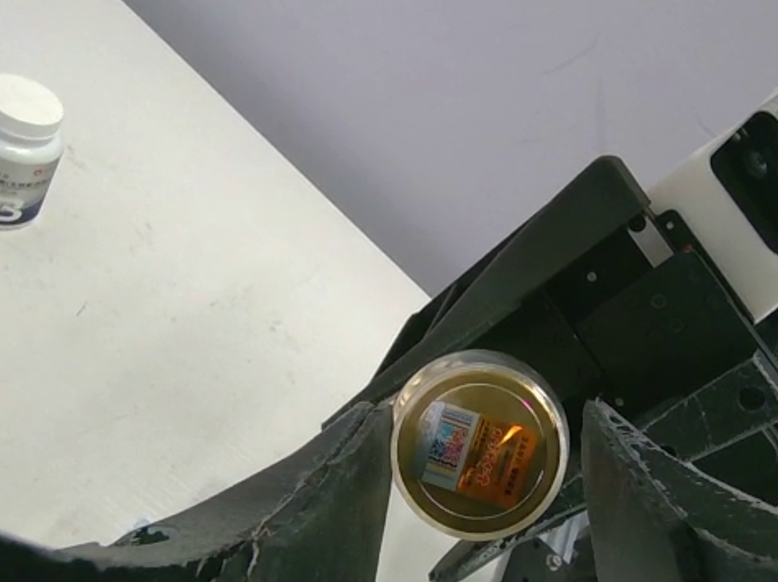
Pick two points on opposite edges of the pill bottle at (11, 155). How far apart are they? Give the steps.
Actual size ~ 9.2 cm
Edge pixels: (11, 74), (11, 227)
Size in pixels = 227 - 74 = 153 px
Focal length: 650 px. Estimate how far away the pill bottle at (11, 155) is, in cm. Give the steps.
Distance = focal length * actual size / size in pixels = 650 * 9.2 / 153 = 39.1 cm
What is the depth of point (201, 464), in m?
0.40
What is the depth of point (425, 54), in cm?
59.2
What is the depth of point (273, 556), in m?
0.07
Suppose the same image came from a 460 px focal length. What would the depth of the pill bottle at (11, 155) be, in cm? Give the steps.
Distance = focal length * actual size / size in pixels = 460 * 9.2 / 153 = 27.7 cm
